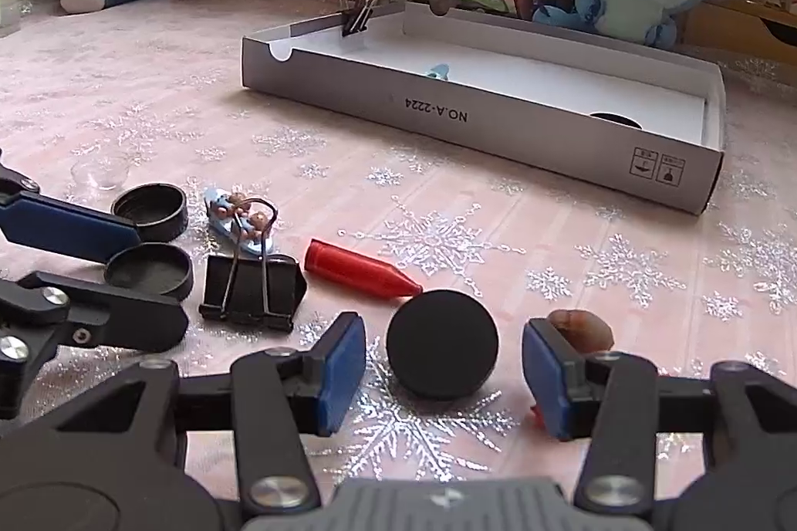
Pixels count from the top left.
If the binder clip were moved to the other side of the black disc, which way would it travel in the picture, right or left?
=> right
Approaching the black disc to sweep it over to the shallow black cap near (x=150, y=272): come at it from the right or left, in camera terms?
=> right
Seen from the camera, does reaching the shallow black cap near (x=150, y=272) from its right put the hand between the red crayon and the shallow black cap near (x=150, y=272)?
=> yes
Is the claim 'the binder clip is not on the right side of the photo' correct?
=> yes
